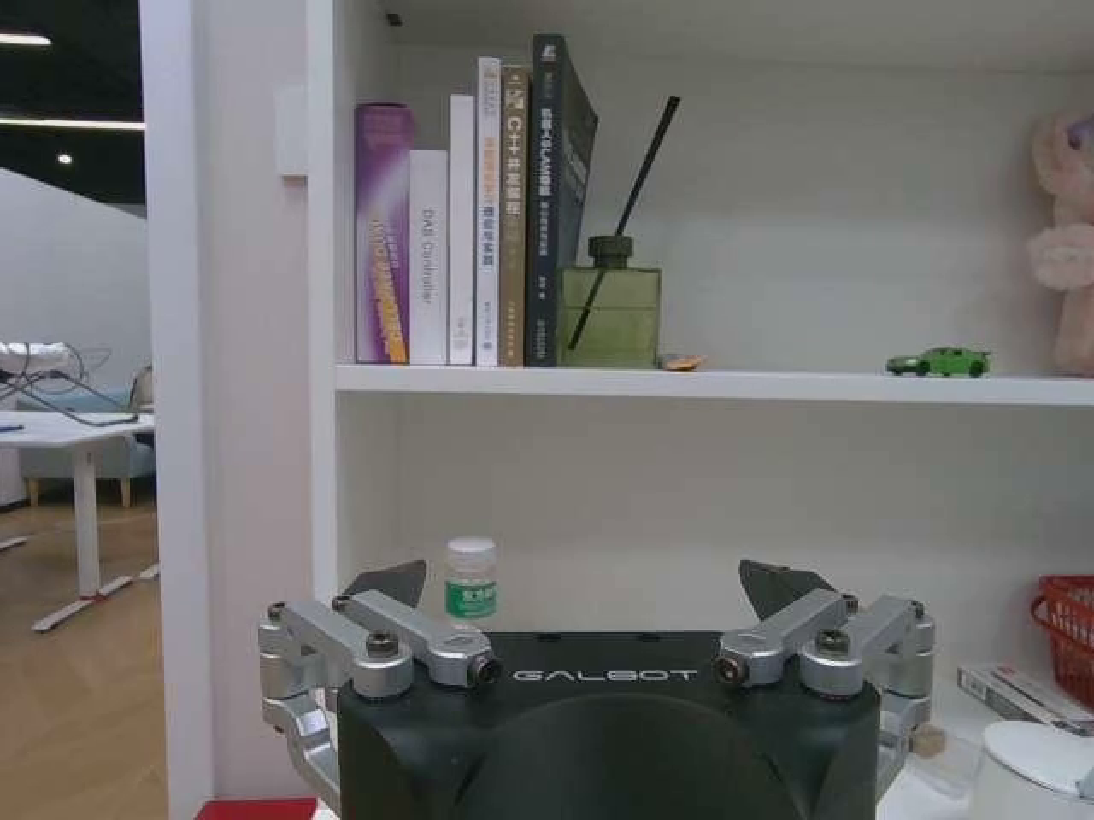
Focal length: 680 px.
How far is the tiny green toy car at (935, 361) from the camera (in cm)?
54.0
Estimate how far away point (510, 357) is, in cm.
54.1
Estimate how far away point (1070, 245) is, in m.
0.625
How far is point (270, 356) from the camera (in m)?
0.729
